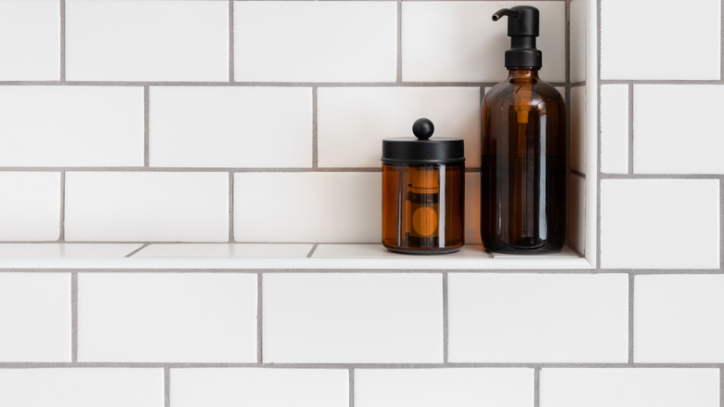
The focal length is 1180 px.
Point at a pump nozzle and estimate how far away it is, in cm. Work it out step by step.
Position in the image: (522, 36)
Edges: (517, 6), (526, 67)
Size in pixels = √((526 − 517)² + (67 − 6)²) = 62 px
True size ≈ 5.4 cm
Distance = focal length × true size ÷ size in pixels = 1180 × 5.4 ÷ 62 = 102.8 cm
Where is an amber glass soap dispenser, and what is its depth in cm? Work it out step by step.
Position in the image: (523, 150)
Edges: (522, 6), (523, 253)
Size in pixels = √((523 − 522)² + (253 − 6)²) = 247 px
True size ≈ 21.6 cm
Distance = focal length × true size ÷ size in pixels = 1180 × 21.6 ÷ 247 = 103.2 cm
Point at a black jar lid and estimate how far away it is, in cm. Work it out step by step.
Position in the image: (422, 147)
Edges: (382, 147), (464, 147)
Size in pixels = 464 − 382 = 82 px
True size ≈ 7.0 cm
Distance = focal length × true size ÷ size in pixels = 1180 × 7.0 ÷ 82 = 100.7 cm
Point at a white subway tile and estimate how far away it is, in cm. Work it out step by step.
Position in the image: (353, 318)
Edges: (264, 318), (442, 318)
Size in pixels = 442 − 264 = 178 px
True size ≈ 15.3 cm
Distance = focal length × true size ÷ size in pixels = 1180 × 15.3 ÷ 178 = 101.4 cm
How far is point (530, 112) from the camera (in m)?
1.024
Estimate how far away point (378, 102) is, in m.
1.089
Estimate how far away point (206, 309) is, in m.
1.009
